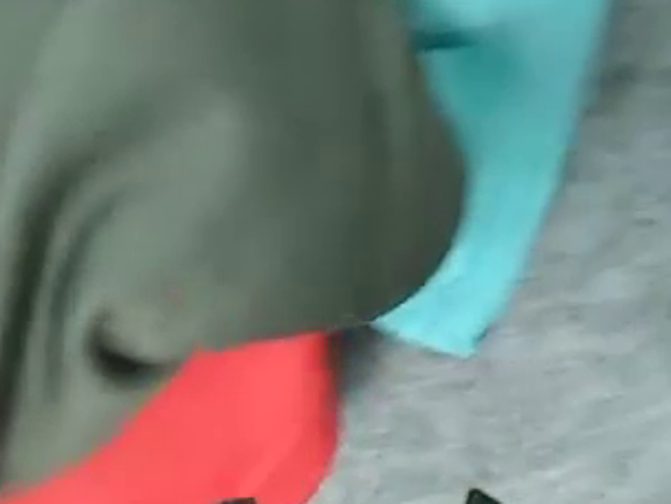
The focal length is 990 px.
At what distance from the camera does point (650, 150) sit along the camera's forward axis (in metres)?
0.223

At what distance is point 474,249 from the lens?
21.9 cm

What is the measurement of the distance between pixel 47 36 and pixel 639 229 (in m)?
0.137

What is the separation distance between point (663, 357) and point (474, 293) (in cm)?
4.7

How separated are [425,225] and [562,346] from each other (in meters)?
0.078

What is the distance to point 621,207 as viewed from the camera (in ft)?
0.736

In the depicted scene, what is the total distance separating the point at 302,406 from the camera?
0.184 m

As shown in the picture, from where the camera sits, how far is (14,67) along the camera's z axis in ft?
0.471

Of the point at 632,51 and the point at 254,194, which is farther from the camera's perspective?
the point at 632,51

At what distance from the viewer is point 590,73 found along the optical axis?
0.222 meters

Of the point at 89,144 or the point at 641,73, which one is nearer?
the point at 89,144

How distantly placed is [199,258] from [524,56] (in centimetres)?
9.1

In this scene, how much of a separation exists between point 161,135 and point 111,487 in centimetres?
6.8

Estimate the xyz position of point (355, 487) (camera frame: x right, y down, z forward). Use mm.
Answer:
(5, 57, 236)

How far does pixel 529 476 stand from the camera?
23.2 centimetres

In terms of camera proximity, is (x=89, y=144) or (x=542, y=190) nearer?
(x=89, y=144)

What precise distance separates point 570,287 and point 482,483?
5.1 cm

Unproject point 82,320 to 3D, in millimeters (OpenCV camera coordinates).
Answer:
(-38, 10, 148)

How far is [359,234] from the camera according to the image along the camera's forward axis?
0.155 metres

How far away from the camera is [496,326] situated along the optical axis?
0.230 metres

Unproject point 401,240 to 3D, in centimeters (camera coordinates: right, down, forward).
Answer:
(1.1, -0.2, 16.1)
